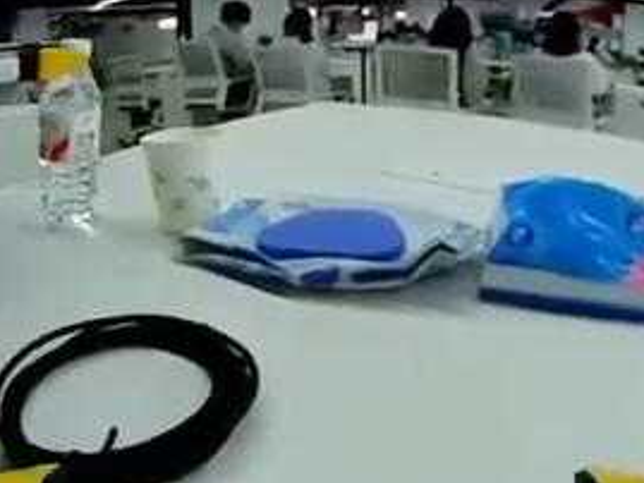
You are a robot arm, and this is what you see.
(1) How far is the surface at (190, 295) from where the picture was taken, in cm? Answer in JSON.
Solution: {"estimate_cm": 32.9}
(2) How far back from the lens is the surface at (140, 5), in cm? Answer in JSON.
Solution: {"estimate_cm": 516.9}
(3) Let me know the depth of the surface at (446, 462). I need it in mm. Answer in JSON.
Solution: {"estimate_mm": 191}
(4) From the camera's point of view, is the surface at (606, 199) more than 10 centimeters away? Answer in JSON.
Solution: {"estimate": true}
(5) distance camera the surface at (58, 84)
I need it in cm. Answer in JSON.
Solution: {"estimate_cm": 38.5}
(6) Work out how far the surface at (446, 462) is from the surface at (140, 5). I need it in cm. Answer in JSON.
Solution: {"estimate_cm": 612.1}
